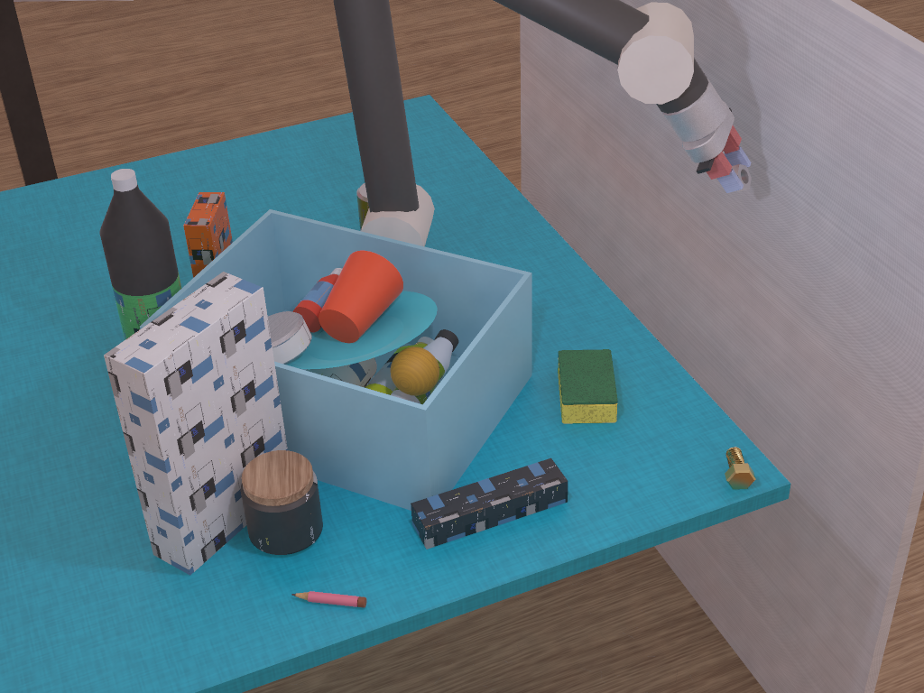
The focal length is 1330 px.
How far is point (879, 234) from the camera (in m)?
1.656
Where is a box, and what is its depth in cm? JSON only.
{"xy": [198, 415], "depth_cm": 145.7}
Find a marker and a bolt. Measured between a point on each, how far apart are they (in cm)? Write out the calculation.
Marker: pixel (333, 598), depth ≈ 149.5 cm
Bolt: pixel (738, 470), depth ≈ 161.0 cm
Offset in the image plane ≈ 49.8 cm
Depth offset = 161.0 − 149.5 = 11.5 cm
Total distance = √(offset in the image plane² + depth offset²) = √(49.8² + 11.5²) = 51.1 cm
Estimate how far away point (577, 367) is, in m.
1.766
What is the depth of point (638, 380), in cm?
180.2
